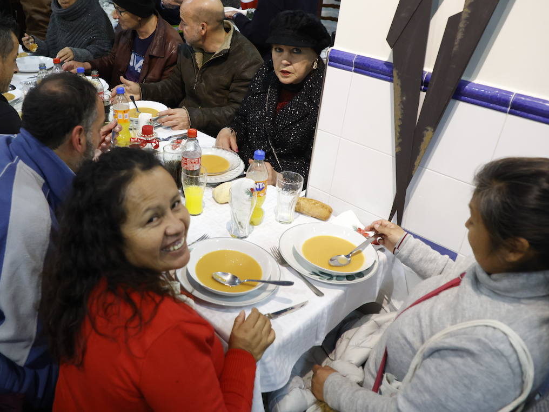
Which is the more distant of the metal spoon at (237, 280) and the white ceramic bowl at (333, 231)?
Farther: the white ceramic bowl
What's the camera depth reading for the bowl of orange soup at (329, 246)? Measure in m.
About 1.36 meters from the camera.
What distance separates the white plate at (321, 274) from the camera? Measure in m.
Around 1.28 meters.
Distance of the spot at pixel (470, 30) from the lens? Measure in m.
Its depth is about 1.30 meters.
What's the spatial distance between the white ceramic bowl at (333, 231) and the metal spoon at (237, 280)? Measure in m.
0.34 meters or so.
Distance of the spot at pixel (522, 120) from the lens? Measure in m.
Around 1.30 meters.
What's the depth of the spot at pixel (399, 119) in this frame? Measure in m.
The depth is 1.47 meters.
